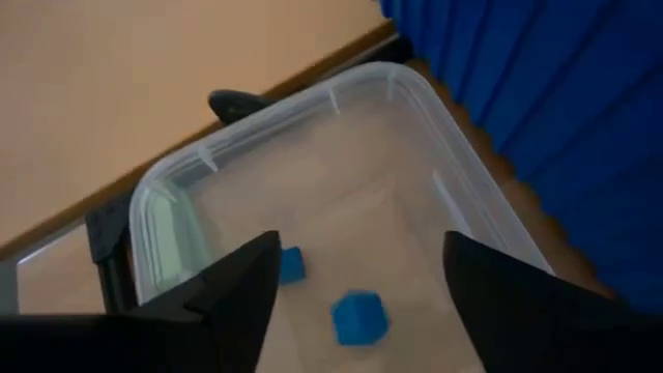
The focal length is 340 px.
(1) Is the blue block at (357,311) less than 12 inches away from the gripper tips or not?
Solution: yes
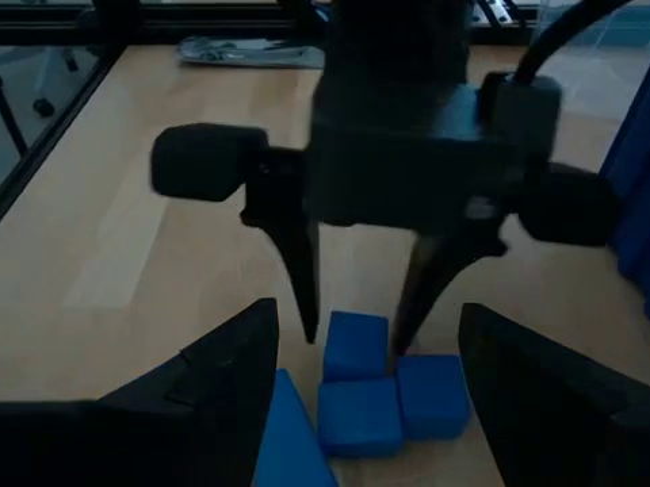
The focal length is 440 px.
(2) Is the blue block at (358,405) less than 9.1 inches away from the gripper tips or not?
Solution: yes
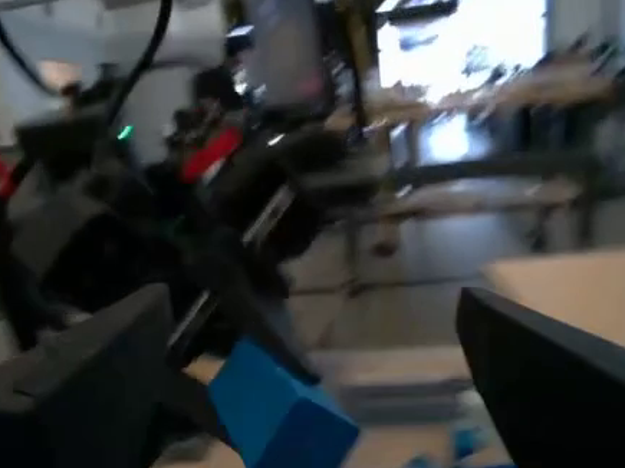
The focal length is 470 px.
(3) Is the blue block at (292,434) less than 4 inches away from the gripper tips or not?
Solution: yes
